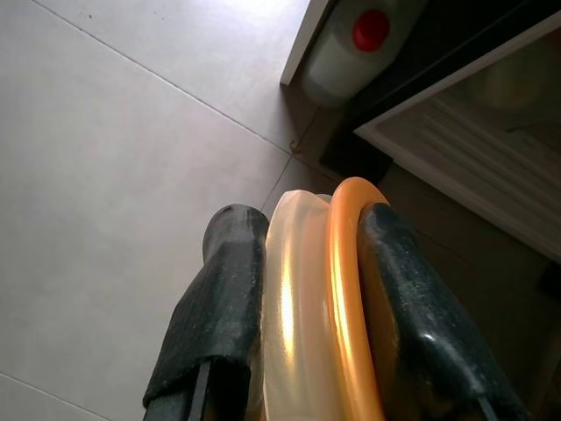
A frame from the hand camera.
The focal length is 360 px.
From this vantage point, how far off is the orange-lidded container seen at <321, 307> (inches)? about 2.7in
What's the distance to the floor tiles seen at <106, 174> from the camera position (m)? about 0.613m
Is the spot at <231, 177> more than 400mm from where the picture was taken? yes
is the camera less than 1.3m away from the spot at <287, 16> yes
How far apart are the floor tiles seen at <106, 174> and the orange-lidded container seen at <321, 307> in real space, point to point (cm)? about 63.3cm
